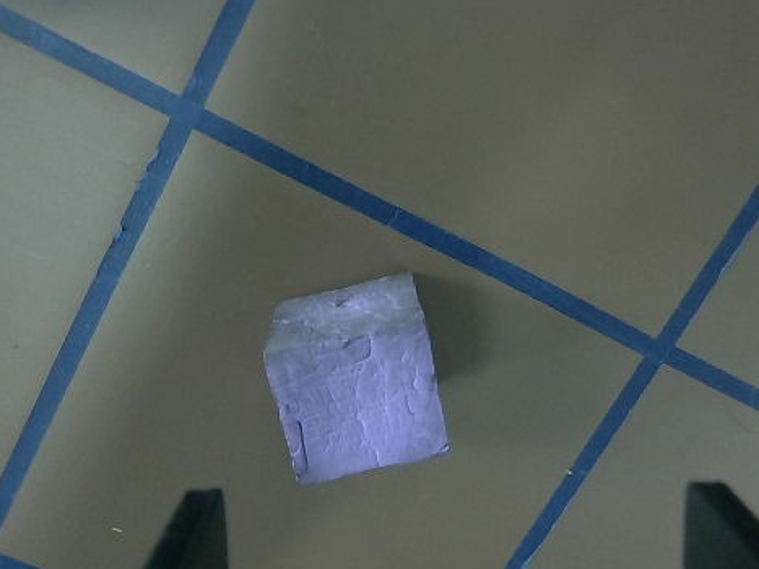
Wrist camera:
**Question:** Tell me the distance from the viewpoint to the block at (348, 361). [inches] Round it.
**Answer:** The block at (348, 361) sits about 11in away.

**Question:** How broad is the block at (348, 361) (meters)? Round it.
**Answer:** Best guess: 0.06m.

